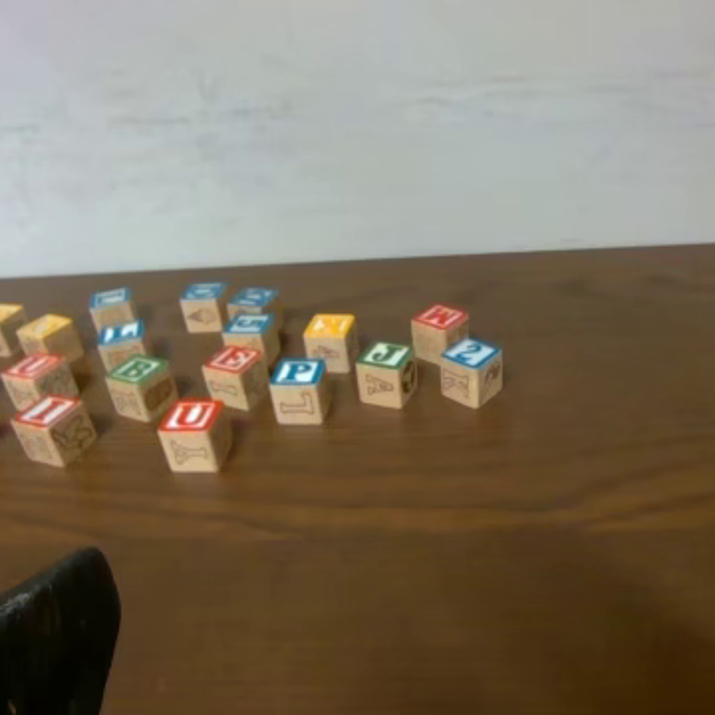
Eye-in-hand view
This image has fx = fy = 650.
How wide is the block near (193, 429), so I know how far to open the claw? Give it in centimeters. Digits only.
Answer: 3.9
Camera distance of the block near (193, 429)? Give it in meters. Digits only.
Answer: 0.360
